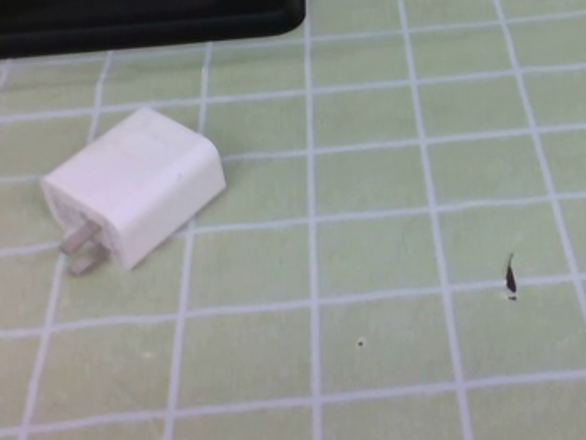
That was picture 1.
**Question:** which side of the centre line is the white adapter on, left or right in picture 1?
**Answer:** left

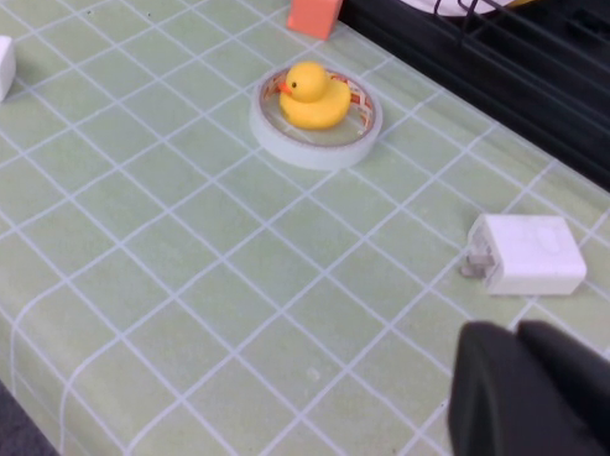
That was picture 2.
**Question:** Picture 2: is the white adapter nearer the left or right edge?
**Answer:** right

